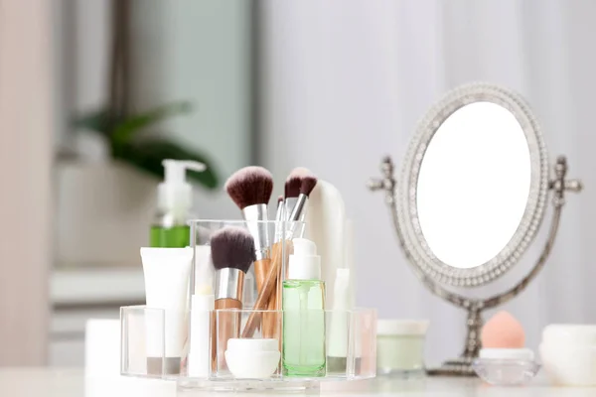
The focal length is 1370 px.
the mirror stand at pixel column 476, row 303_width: 7.3 in
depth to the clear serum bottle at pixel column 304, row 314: 44.8 in
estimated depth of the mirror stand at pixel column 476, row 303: 54.6 in
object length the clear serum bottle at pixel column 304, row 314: 4.5 in
